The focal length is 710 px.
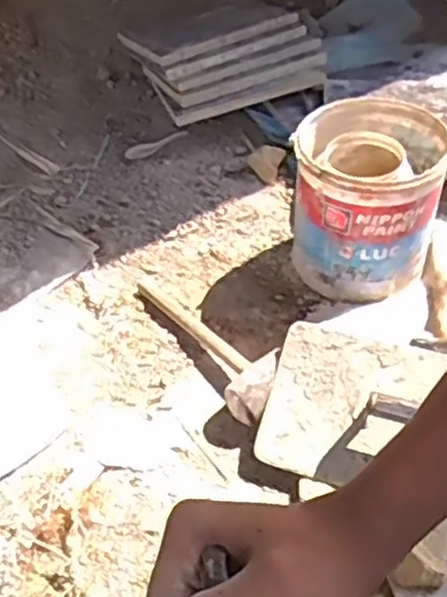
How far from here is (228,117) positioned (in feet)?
3.887

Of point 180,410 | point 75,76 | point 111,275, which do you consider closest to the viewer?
point 180,410

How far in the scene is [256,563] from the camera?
27.5 cm

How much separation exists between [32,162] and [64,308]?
344 mm

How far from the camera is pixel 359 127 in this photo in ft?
3.022

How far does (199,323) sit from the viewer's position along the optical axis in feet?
2.974

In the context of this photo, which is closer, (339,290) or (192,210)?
(339,290)

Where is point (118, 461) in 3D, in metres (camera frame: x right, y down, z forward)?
(-0.120, 0.187, 0.798)

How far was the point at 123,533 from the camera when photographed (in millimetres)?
742

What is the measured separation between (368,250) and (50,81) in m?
0.775

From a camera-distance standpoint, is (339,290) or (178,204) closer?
(339,290)

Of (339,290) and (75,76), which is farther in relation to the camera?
(75,76)

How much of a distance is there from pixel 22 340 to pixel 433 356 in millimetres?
526

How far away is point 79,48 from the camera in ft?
4.600

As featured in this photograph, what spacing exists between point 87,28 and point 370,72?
0.587 metres

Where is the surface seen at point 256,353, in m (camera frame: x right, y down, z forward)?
(0.042, 0.070, 0.893)

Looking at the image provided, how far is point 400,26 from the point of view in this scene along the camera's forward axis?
136.1 centimetres

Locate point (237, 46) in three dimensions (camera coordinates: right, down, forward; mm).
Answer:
(22, -401, 1169)

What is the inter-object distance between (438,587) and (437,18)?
1063 mm

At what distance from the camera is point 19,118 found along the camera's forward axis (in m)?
1.282

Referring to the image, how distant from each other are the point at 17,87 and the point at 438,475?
1.225 m

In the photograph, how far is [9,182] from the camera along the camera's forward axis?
116.8cm

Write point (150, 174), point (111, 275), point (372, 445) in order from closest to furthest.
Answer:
point (372, 445) → point (111, 275) → point (150, 174)
